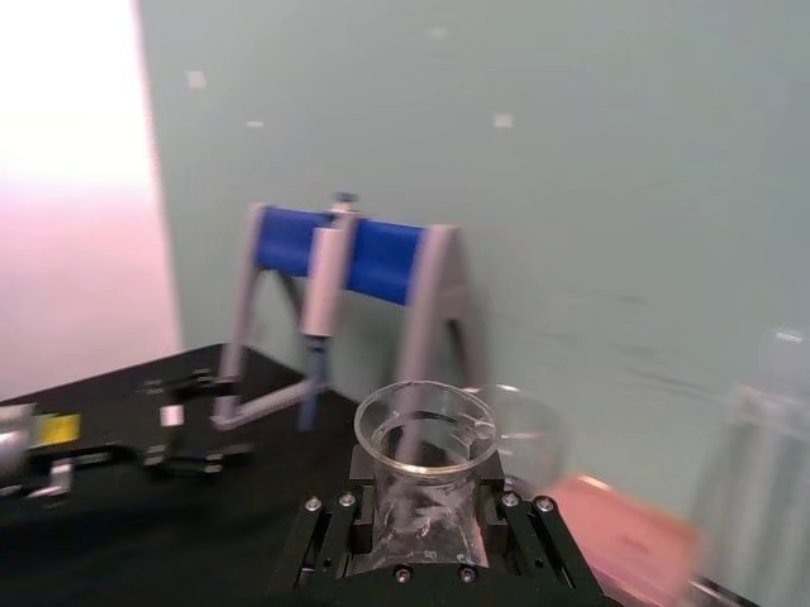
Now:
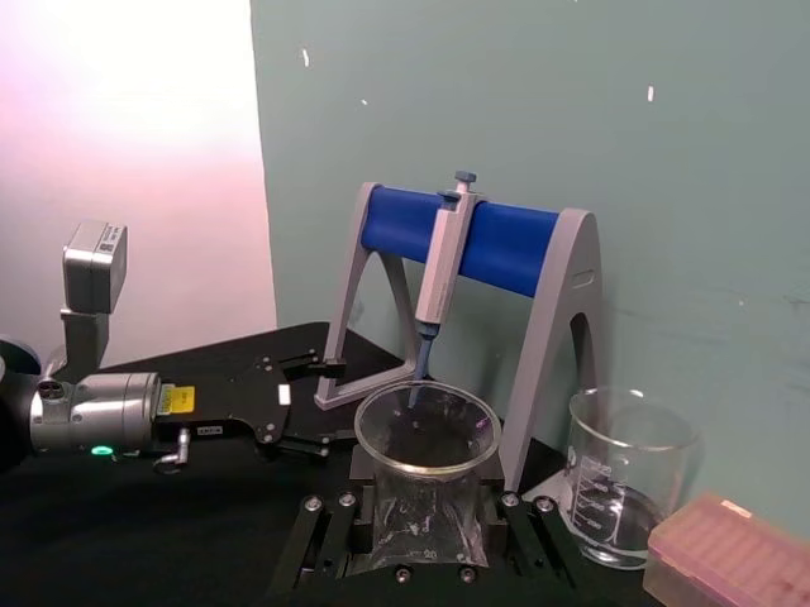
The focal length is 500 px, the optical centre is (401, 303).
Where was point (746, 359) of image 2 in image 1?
[594, 351]
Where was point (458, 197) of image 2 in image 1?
[341, 216]
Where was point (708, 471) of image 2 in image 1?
[573, 453]
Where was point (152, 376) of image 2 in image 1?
[24, 407]
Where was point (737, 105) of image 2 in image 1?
[569, 134]
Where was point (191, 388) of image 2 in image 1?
[74, 417]
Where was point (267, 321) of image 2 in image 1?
[167, 347]
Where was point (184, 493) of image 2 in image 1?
[69, 529]
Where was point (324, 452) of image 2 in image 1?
[212, 468]
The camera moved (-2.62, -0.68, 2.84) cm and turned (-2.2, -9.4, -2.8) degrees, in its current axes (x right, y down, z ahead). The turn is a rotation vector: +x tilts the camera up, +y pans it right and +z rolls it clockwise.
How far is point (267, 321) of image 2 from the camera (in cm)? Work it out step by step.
In image 1: (167, 347)
Lens distortion: small
Corrected for the turn = (167, 347) rotated by (2.2, 9.4, 2.8) degrees = (260, 317)
Parallax in x = 260 - 267 = -7 px, too small to triangulate
Depth by eye ≈ 114.8 cm
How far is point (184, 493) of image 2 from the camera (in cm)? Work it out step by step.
In image 1: (69, 529)
Lens distortion: small
Corrected for the turn = (69, 529) rotated by (2.2, 9.4, 2.8) degrees = (172, 475)
Parallax in y = 475 - 493 = -18 px
Pixels from centre = 475 - 303 = 172 px
Depth = (focal length · move down - pixels from centre · move ahead) / parallax = (500 · (-0.68) - 172 · 2.84) / (-18) = (-340 - 488.48) / (-18) = -828.48 / (-18) = 46.0 cm
